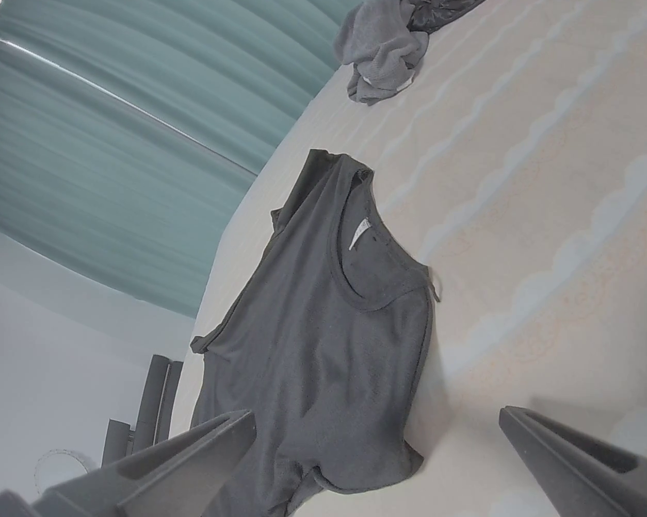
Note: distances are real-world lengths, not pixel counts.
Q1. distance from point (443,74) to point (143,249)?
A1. Roughly 237.3 cm.

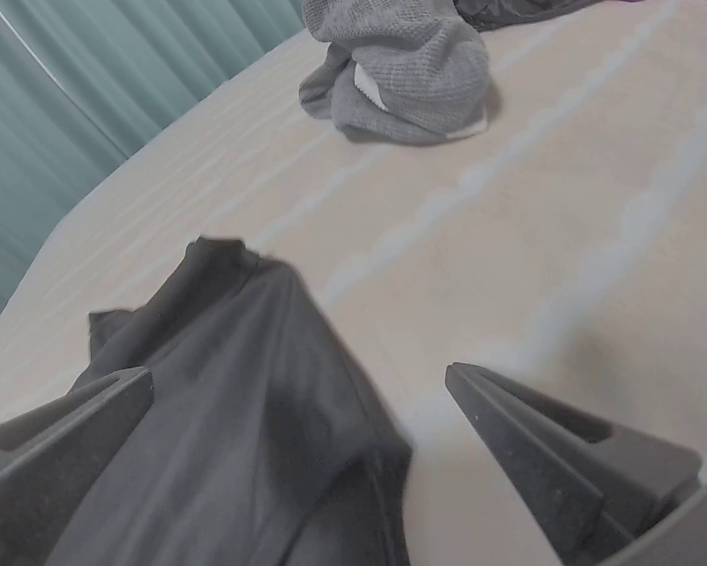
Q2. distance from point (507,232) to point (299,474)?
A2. Roughly 12.4 cm.

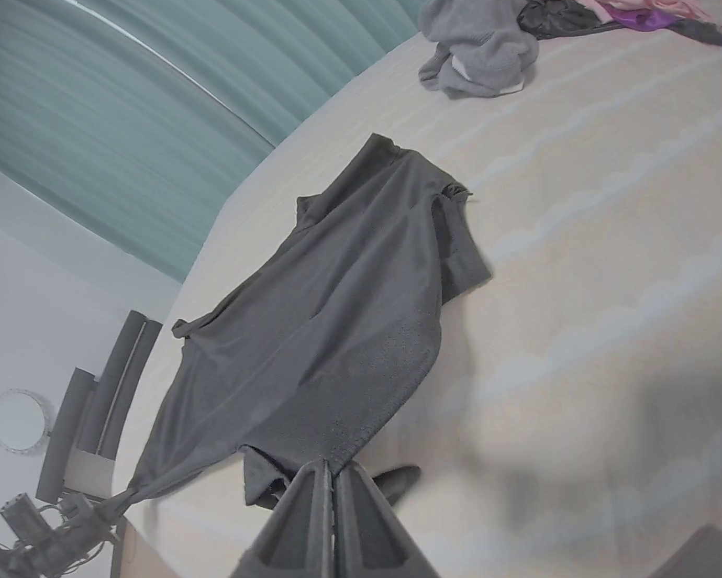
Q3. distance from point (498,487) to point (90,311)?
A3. Roughly 273.5 cm.

